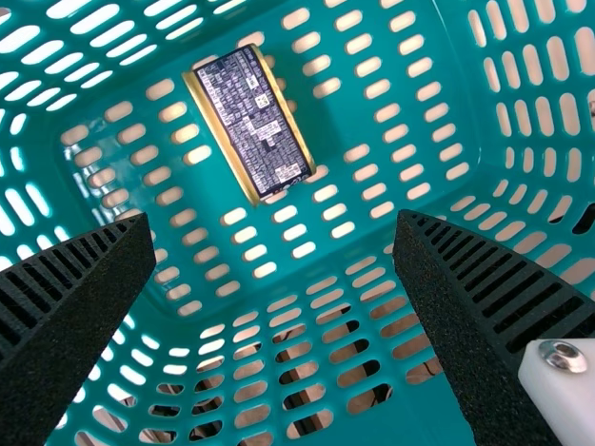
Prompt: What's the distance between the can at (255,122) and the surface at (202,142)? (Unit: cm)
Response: 6.9 centimetres

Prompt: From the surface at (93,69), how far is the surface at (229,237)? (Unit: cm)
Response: 15.0 centimetres

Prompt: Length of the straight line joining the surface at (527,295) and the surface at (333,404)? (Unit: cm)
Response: 14.1 centimetres

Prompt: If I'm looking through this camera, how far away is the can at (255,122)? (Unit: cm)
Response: 23.1 centimetres

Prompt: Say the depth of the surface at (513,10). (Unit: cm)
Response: 22.1 centimetres

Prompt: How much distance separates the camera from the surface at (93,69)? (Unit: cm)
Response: 22.4 centimetres

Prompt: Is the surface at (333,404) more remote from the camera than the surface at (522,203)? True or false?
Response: false

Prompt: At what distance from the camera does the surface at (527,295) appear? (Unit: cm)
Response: 8.1 centimetres

